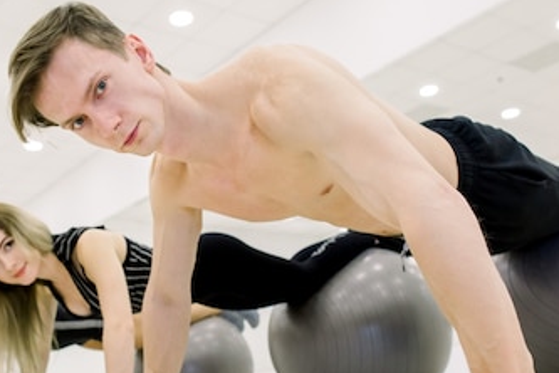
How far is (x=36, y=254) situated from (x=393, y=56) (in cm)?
299

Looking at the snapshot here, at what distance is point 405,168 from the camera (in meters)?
1.08

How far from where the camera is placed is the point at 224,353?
10.9 feet

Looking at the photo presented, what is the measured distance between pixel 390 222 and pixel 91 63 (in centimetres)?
63

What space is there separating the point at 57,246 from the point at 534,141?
5.51 m

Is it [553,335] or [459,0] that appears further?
[459,0]

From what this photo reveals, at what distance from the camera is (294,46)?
1.29 metres

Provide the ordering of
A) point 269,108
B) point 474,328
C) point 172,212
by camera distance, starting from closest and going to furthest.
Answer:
point 474,328, point 269,108, point 172,212

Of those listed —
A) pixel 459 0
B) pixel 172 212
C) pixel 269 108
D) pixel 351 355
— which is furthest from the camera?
pixel 459 0

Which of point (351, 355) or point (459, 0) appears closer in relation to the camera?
point (351, 355)

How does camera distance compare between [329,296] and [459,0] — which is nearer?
[329,296]

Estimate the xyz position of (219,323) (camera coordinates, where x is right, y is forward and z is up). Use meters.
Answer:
(-0.30, 3.38, -0.68)

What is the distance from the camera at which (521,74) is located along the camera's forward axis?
211 inches

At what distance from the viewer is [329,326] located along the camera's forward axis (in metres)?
2.46

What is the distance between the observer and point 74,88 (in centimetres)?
129

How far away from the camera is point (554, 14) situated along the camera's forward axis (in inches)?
171

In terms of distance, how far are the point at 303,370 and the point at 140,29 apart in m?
3.70

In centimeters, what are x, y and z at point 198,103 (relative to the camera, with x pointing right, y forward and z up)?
(-17, 143, 17)

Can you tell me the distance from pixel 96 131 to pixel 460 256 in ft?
2.35

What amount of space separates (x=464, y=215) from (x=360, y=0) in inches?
162

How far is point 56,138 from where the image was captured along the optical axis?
7021mm

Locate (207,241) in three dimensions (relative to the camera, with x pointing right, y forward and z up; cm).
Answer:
(-26, 241, -19)

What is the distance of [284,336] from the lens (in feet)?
8.64
